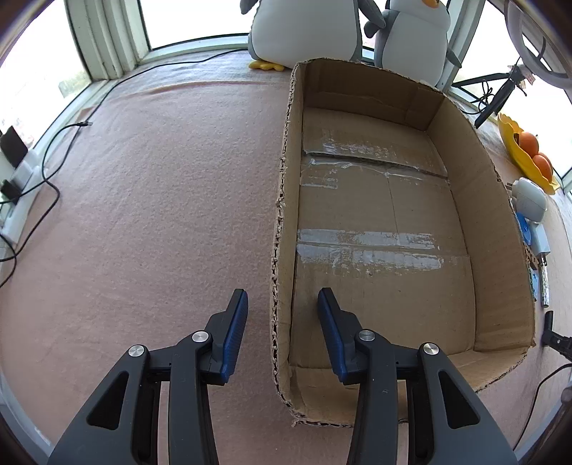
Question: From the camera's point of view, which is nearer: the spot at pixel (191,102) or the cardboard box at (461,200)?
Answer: cardboard box at (461,200)

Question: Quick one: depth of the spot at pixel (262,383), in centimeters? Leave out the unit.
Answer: 11.1

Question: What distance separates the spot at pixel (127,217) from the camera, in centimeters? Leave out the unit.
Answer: 15.2

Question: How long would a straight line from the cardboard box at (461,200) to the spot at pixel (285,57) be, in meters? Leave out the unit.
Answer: 0.293

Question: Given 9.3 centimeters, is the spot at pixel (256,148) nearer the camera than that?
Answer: no

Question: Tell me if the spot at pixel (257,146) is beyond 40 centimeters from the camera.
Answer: no

